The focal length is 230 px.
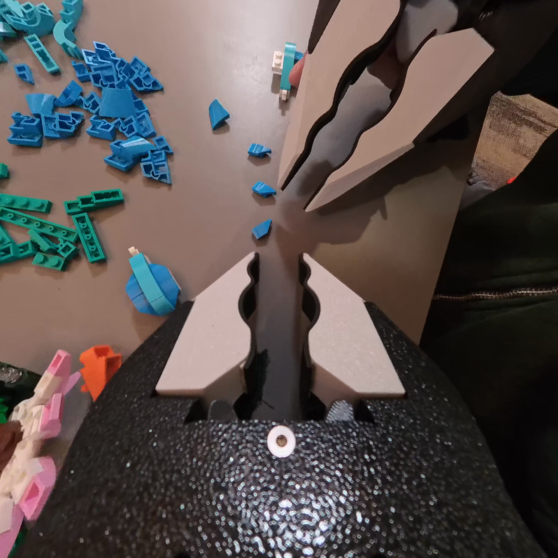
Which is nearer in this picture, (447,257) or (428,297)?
(428,297)

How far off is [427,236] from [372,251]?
46 mm

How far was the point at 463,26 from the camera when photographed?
0.10 metres

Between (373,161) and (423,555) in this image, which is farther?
(373,161)

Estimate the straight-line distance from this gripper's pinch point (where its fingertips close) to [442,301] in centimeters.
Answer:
13.4

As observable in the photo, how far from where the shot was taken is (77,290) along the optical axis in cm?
13.8

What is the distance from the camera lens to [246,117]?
0.18 metres

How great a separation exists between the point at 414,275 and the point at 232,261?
0.13 m

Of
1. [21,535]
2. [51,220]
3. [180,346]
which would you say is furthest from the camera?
[51,220]

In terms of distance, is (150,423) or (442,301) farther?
(442,301)

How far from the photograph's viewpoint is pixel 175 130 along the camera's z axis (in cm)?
16.9

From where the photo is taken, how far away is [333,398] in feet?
0.23

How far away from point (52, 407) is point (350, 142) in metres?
0.23

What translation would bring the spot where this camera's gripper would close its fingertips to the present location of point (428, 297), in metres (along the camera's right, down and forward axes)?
(0.105, 0.028, 0.012)

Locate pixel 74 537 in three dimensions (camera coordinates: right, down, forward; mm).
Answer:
(-33, 42, 38)

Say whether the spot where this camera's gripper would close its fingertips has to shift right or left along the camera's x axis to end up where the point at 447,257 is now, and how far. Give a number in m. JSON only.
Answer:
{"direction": "right", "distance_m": 0.139}

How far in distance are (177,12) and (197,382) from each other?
28.7 centimetres

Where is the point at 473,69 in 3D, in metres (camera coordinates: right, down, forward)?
(0.085, -0.091, 0.102)

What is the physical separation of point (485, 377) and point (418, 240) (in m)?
0.10

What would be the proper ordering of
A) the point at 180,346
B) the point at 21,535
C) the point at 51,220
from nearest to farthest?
the point at 180,346
the point at 21,535
the point at 51,220

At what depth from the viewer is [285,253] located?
0.522 ft

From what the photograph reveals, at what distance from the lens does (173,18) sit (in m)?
0.19

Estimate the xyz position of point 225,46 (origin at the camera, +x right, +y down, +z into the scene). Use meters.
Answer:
(-0.044, -0.191, 0.192)

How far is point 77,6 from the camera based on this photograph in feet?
0.58

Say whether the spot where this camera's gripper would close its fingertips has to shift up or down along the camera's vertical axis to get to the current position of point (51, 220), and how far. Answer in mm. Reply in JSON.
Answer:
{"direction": "up", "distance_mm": 21}

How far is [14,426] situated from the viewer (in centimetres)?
8.1

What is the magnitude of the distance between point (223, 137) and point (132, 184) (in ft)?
0.24
